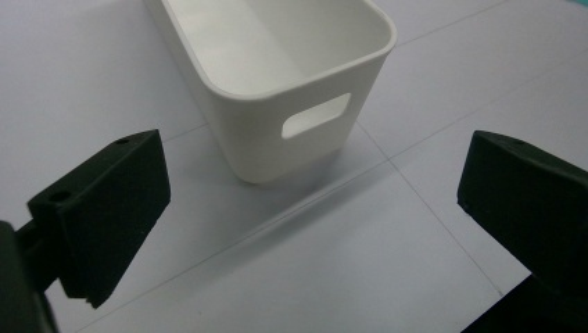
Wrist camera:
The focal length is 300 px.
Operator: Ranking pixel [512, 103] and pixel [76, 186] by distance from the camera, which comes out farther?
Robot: Probably pixel [512, 103].
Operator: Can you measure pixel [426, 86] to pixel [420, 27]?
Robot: roughly 8.1 cm
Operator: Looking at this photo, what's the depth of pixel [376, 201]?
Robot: Around 20.4 cm.
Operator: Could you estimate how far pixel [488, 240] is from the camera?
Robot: Looks like 19.5 cm.
